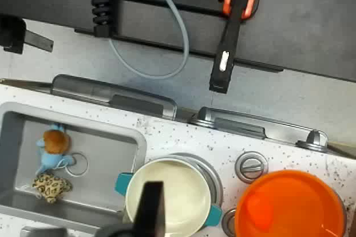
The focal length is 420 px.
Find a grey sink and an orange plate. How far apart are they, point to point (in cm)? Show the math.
Grey sink: pixel (104, 155), depth: about 74.4 cm
Orange plate: pixel (302, 232), depth: about 67.4 cm
Difference across the image: about 35.7 cm
Depth difference = 74.4 - 67.4 = 7.0 cm
Distance = sqrt(difference across the image^2 + depth difference^2) = sqrt(35.7^2 + 7.0^2) = 36.4 cm
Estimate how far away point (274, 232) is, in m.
0.678
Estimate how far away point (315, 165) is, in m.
0.681
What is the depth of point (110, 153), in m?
0.742
